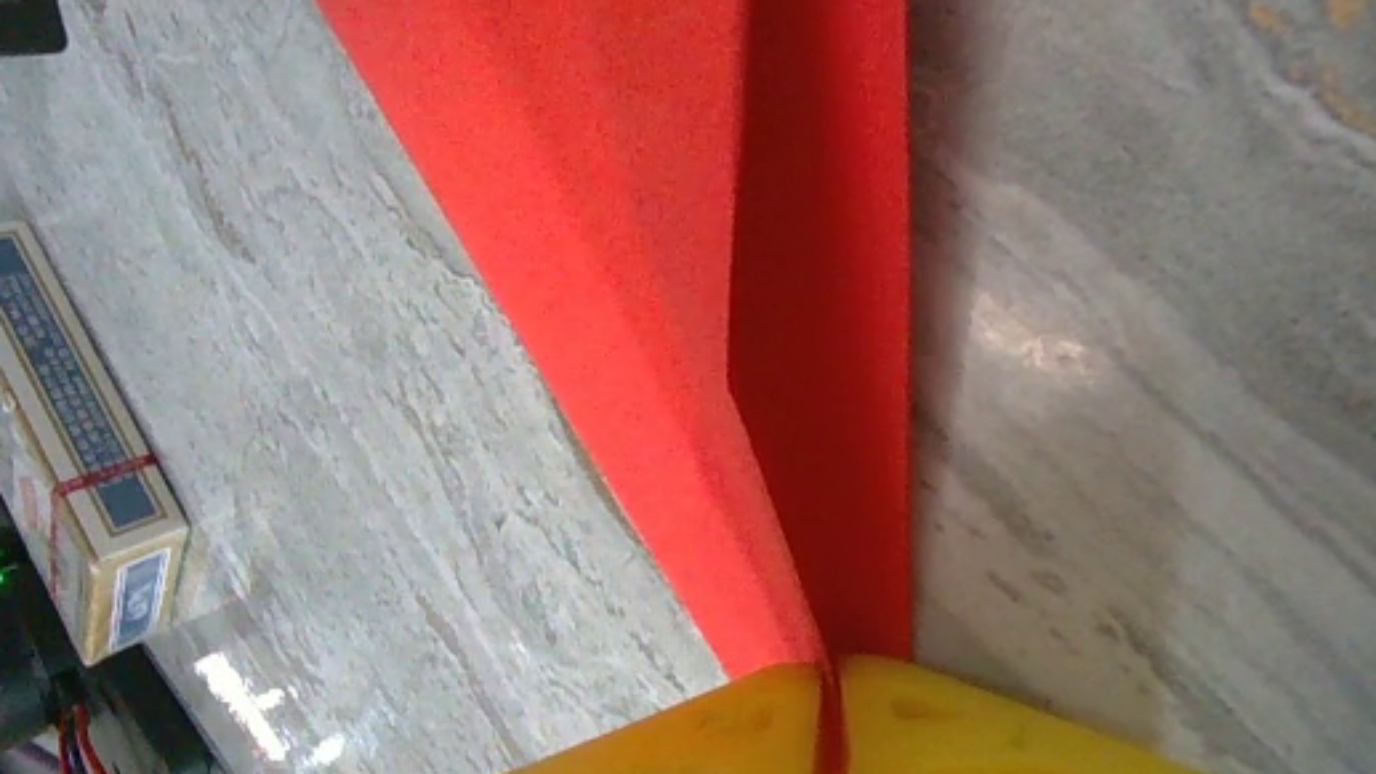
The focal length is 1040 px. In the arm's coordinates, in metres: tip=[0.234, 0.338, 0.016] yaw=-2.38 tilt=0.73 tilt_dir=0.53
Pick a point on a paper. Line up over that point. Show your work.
Paper: pixel (773, 155)
Where the gripper would land: (852, 698)
Gap right in the image ≈ -0.002 m
Gap up in the image ≈ 0.050 m
Image right, in the arm's axes = (cos(yaw), sin(yaw)) = (cos(-2.38), sin(-2.38)) = (-0.724, -0.690)
Image up, in the arm's axes = (-sin(yaw), cos(yaw)) = (0.690, -0.724)
Move = gap right · image right + gap up · image up = -0.002 · (-0.724, -0.690) + 0.050 · (0.690, -0.724) = (0.036, -0.035) m
New position = tip + move = (0.234, 0.338) + (0.036, -0.035) = (0.270, 0.303) m
Length of the move = √(0.036² + (-0.035)²) = 0.050 m
Already lined up (within 0.02 m)? 0.050 ≥ 0.02, so no
